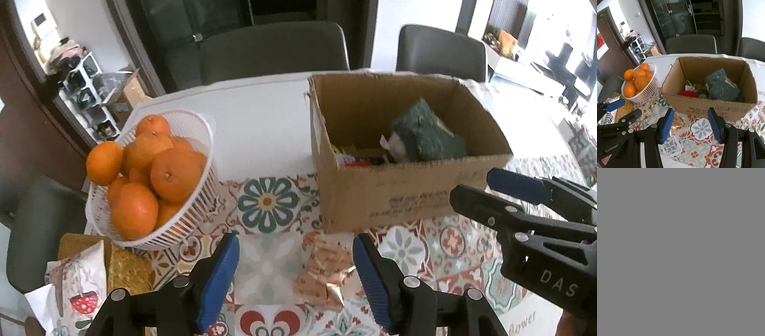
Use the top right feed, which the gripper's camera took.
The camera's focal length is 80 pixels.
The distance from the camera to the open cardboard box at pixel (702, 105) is 177 mm.
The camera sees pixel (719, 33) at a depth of 2169 mm.
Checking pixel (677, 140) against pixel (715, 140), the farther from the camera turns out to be pixel (677, 140).
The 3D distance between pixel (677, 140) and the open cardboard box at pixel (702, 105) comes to 184 mm.
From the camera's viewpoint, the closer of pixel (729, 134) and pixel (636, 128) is pixel (729, 134).
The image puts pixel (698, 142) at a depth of 228 mm.
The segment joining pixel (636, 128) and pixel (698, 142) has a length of 296 mm.
